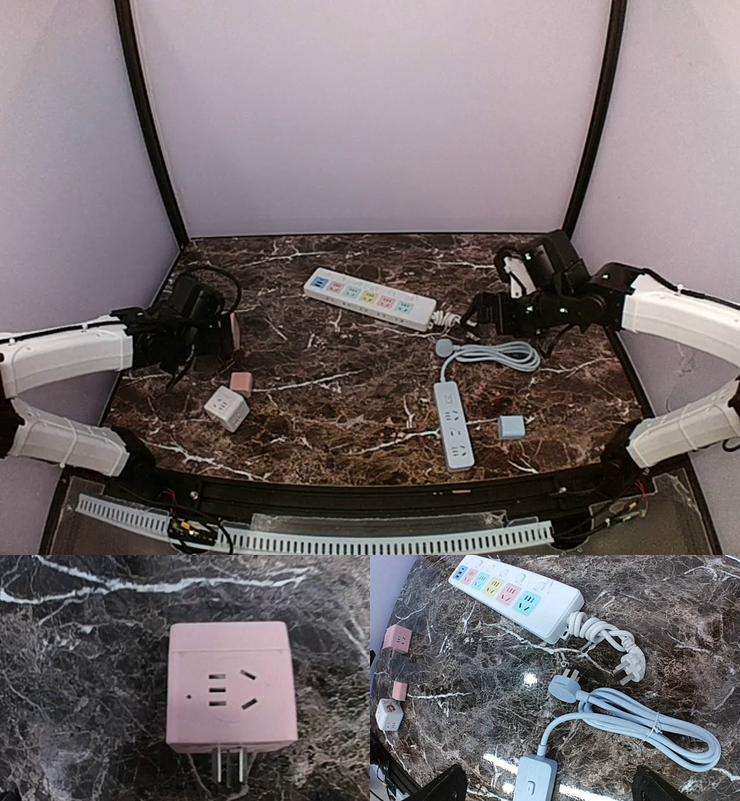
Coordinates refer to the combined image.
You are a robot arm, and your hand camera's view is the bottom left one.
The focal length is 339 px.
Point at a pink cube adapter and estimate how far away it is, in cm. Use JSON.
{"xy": [230, 684], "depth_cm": 15.0}
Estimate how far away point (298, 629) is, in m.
0.219
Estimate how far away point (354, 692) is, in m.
0.196
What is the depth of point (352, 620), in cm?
21.7
